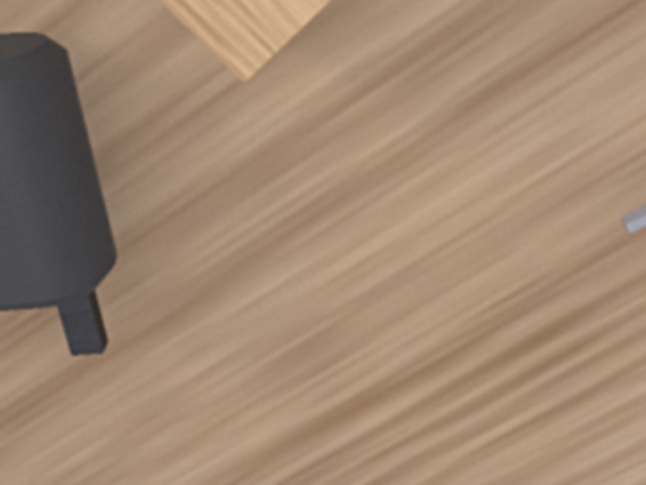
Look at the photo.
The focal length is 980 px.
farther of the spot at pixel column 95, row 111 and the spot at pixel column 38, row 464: spot at pixel column 38, row 464
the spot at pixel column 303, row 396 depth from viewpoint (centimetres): 20.5
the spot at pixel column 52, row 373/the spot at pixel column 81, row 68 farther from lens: spot at pixel column 52, row 373
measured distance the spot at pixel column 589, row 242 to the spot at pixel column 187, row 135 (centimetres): 7.8
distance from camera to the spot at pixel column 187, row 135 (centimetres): 18.1
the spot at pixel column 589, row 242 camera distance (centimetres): 18.5
